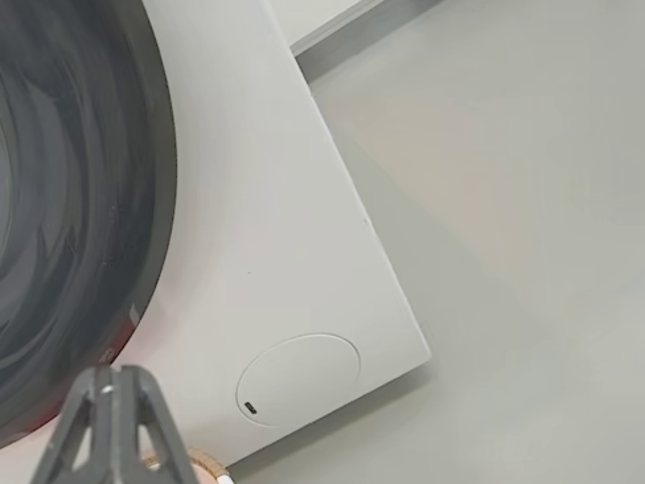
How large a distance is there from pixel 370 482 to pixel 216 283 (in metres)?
0.23

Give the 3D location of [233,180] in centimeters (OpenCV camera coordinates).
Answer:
(-6.1, -4.2, 46.0)

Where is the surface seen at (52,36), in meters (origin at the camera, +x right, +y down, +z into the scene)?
(-0.145, -0.113, 0.356)

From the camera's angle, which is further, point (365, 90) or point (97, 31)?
point (365, 90)

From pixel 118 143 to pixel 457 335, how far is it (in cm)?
39.2

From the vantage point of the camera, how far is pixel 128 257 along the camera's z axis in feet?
1.38

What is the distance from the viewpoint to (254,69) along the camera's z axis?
0.43m

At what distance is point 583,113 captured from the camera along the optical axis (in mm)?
830

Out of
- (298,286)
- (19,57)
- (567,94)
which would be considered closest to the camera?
(19,57)

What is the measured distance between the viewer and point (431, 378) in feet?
2.08

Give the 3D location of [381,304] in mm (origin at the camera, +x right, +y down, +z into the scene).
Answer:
(46, 52, 564)

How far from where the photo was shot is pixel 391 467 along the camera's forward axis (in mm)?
577

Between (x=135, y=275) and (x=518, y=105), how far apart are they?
1.959ft

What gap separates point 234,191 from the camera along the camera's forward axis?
0.46m

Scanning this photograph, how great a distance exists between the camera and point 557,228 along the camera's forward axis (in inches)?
28.10

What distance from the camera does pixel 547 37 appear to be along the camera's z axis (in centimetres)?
96.9

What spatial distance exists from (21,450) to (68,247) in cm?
19.5

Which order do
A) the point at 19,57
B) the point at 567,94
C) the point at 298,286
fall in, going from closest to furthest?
the point at 19,57 < the point at 298,286 < the point at 567,94

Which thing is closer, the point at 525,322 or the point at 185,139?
the point at 185,139

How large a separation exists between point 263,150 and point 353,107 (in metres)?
0.62

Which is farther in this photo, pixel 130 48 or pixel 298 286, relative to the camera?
pixel 298 286

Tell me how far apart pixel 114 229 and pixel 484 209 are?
0.47 metres

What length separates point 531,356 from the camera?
0.61 m
